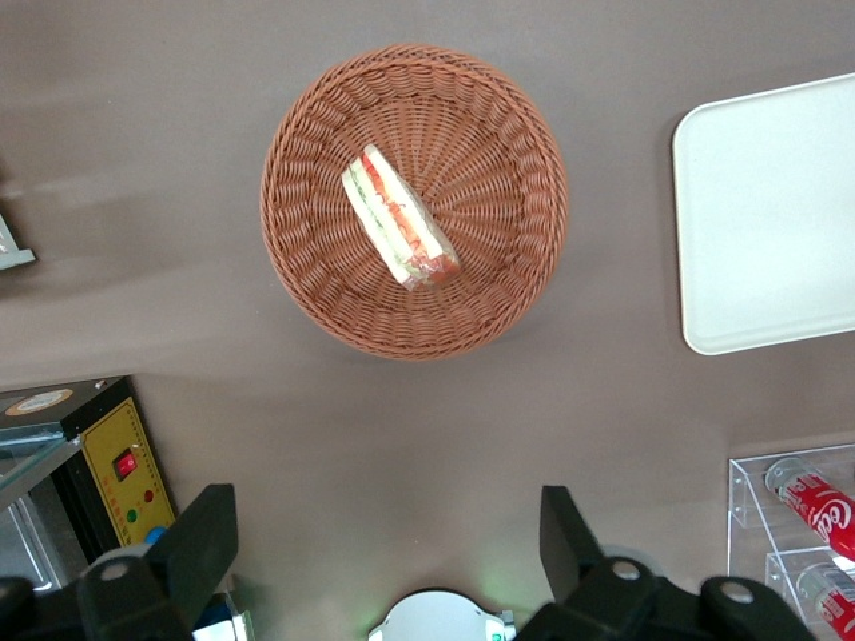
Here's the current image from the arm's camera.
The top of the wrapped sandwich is 13.0 cm above the tabletop.
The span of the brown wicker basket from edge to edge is 28.7 cm.
